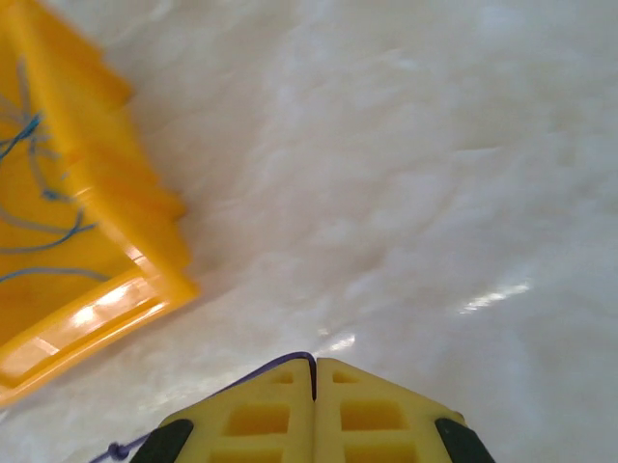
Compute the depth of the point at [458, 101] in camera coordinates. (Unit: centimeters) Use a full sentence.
From the lens, the point at [458, 101] is about 18.8 cm away.
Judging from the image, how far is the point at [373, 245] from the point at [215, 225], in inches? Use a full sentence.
A string stretched from the point at [373, 245] to the point at [215, 225] would measure 3.4 in.
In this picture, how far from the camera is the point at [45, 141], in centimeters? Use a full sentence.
The range from the camera to the point at [45, 141] is 24.6 cm.
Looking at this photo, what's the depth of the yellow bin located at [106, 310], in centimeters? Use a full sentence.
The z-distance from the camera to the yellow bin located at [106, 310] is 17.2 cm.
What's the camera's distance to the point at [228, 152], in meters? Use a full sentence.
The estimated depth of the point at [228, 152] from the camera is 0.215 m.
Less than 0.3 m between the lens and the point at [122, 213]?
Yep.
